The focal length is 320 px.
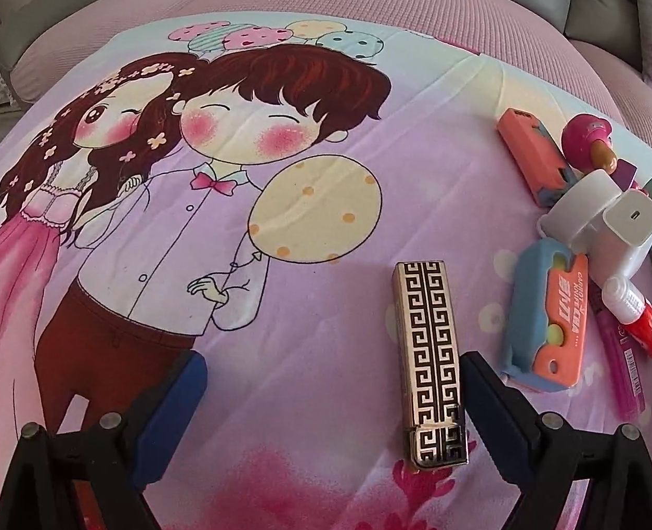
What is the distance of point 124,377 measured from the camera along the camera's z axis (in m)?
0.110

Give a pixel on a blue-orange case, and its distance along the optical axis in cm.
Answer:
(551,319), 10.7 cm

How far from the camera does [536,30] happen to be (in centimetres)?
34.0

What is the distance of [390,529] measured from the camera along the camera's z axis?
85 mm

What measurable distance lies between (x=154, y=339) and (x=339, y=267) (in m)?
0.086

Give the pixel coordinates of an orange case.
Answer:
(533, 153)

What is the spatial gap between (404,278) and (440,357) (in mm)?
33

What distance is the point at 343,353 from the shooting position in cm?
11.9

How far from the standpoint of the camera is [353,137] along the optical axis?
0.551 ft

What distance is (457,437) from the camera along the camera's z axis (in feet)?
0.306

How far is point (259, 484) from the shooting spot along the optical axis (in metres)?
0.094

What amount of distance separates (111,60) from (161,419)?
35.3 centimetres

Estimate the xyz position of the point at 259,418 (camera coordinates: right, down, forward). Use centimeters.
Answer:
(-2.4, 5.6, 10.6)

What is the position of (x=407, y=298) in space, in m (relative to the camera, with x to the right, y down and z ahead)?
(0.030, 0.013, 0.117)

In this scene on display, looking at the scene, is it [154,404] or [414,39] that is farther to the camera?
[414,39]

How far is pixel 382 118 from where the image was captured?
0.176 m

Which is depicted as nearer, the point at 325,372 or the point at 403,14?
the point at 325,372

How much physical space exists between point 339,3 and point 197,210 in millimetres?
357

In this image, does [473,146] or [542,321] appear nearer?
[542,321]
